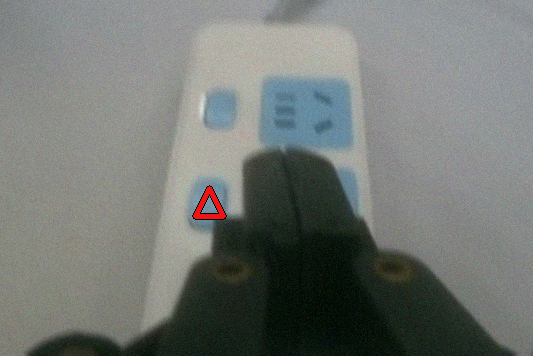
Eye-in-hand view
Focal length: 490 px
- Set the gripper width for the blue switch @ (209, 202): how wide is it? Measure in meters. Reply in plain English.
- The estimated width of the blue switch @ (209, 202) is 0.012 metres.
